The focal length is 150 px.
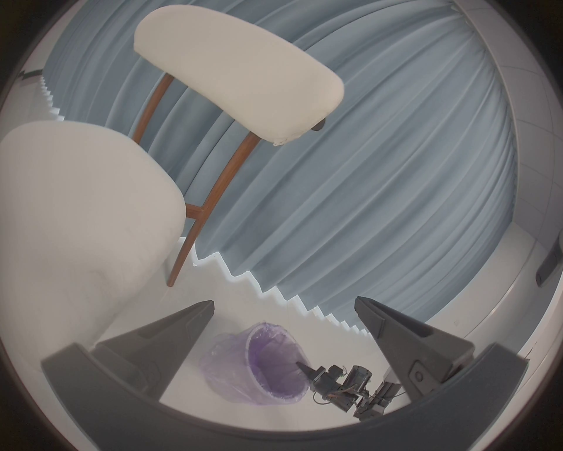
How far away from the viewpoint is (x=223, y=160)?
485mm

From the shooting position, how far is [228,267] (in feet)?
2.495

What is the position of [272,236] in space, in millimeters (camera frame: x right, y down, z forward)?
(-38, 48, 651)

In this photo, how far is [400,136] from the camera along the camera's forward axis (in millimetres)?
484

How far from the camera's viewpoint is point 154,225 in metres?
0.187

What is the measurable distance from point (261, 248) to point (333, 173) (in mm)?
437

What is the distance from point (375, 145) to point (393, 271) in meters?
0.794

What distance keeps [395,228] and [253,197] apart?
29.94 inches

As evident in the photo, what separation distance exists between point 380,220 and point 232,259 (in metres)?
0.754

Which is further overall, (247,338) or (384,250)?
(384,250)

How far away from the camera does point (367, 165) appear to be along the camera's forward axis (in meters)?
0.563

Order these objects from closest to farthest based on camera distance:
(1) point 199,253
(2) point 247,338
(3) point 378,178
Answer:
(2) point 247,338, (3) point 378,178, (1) point 199,253

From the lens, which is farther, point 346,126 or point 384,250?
point 384,250

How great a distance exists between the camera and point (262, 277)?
2.671 ft

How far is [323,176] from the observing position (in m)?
0.544

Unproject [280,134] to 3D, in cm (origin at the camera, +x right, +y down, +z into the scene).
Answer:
(-0.2, -12.6, 19.2)

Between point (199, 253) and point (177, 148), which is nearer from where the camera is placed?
point (177, 148)

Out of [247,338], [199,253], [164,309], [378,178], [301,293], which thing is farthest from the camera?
[301,293]

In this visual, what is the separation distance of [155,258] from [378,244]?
3.021ft

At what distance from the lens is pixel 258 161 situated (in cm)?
50.7

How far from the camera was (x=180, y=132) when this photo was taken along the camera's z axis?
448mm

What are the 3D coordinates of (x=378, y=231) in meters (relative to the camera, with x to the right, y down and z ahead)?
(0.460, 0.028, 0.647)

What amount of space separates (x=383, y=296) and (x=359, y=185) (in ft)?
3.022
